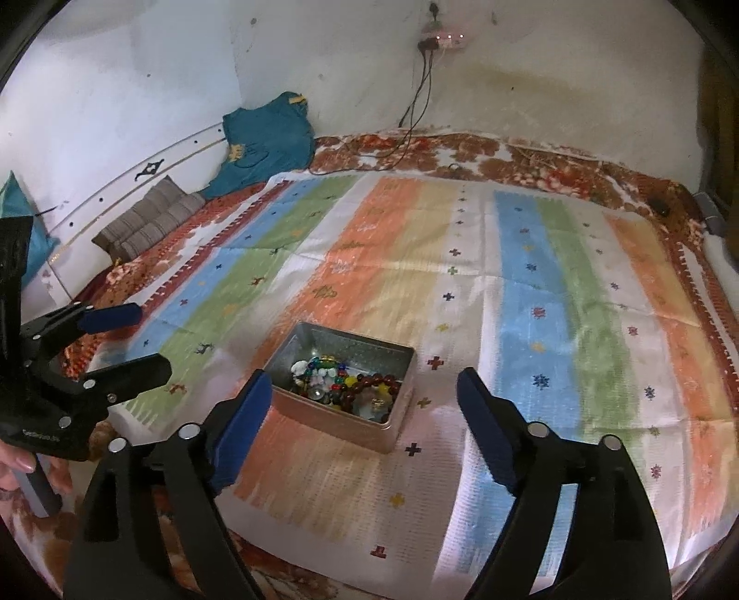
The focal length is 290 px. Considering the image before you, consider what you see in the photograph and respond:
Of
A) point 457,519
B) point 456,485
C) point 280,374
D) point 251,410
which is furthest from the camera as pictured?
point 280,374

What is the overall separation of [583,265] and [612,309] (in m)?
0.118

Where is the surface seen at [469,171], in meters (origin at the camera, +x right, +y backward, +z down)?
(0.304, -0.757, -0.394)

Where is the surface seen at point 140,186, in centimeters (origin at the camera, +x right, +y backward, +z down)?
(-84.7, -73.1, -42.8)

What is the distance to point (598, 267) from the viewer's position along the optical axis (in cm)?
42.1

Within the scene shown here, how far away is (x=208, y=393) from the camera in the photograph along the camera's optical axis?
0.315 metres

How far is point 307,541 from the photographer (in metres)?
0.184

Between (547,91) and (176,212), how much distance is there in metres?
1.330

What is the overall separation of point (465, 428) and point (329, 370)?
0.567ft

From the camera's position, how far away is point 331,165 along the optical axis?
0.894 meters

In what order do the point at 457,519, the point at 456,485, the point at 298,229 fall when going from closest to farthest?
the point at 457,519 < the point at 456,485 < the point at 298,229

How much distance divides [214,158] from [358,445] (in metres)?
1.268

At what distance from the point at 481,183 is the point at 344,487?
2.564 feet

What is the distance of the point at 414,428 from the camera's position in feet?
0.890

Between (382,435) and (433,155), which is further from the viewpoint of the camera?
(433,155)

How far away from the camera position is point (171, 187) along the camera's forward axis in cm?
79.3

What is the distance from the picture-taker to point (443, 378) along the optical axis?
0.314 m

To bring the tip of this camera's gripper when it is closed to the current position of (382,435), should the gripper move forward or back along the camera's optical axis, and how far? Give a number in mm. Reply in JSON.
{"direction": "forward", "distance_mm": 98}

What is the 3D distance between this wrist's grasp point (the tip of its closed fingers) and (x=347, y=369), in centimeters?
21.3

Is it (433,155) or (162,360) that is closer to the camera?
(162,360)

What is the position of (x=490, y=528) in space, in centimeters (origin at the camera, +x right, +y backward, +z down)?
(11.2, -18.1, 20.8)

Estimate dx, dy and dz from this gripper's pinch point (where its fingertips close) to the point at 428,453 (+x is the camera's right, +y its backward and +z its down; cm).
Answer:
(5.8, -11.7, 11.2)

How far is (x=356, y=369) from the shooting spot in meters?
0.334

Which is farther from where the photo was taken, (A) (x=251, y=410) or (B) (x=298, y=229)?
(B) (x=298, y=229)

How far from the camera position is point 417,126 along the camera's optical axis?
3.070 ft

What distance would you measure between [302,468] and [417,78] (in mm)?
1153

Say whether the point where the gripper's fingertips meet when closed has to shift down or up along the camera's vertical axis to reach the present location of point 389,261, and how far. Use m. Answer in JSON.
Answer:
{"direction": "up", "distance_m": 0.108}
